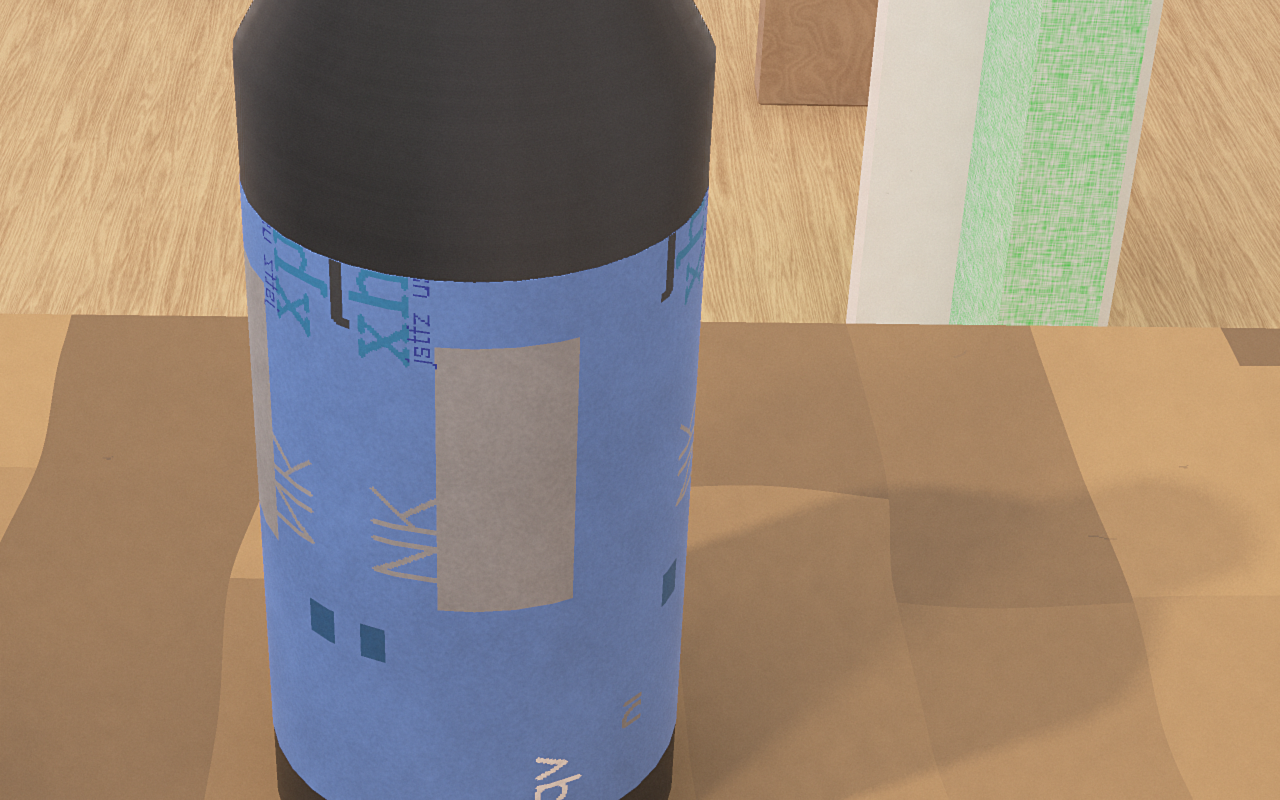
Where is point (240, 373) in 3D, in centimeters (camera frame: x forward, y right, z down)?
(50.8, -8.8, -0.6)

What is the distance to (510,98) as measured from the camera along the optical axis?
11.87 inches

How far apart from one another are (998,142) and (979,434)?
1.245m

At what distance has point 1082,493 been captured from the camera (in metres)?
0.481

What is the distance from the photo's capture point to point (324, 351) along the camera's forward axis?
325 millimetres

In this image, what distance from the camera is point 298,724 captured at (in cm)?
37.2

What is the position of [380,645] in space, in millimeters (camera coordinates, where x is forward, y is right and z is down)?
(349, -39, 37)

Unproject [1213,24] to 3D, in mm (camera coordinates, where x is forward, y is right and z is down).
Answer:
(2818, 697, -457)

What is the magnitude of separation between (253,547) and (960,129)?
55.46 inches

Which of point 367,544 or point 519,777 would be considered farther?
point 519,777

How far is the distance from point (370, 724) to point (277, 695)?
0.086 ft

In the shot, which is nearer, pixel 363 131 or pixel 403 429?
pixel 363 131

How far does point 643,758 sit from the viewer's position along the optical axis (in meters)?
0.378

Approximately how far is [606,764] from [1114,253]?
5.120 ft

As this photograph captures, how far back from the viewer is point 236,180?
7.811 ft

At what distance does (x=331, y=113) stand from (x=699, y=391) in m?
0.214

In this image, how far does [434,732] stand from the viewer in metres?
0.355

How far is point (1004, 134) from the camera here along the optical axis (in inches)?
66.62

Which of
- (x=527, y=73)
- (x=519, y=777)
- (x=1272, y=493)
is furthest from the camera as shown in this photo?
(x=1272, y=493)

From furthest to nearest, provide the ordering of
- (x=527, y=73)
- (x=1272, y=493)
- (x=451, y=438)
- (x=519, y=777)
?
(x=1272, y=493)
(x=519, y=777)
(x=451, y=438)
(x=527, y=73)

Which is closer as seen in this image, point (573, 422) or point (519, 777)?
point (573, 422)

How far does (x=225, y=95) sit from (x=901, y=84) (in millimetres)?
1013

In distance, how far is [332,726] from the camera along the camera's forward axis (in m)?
0.364
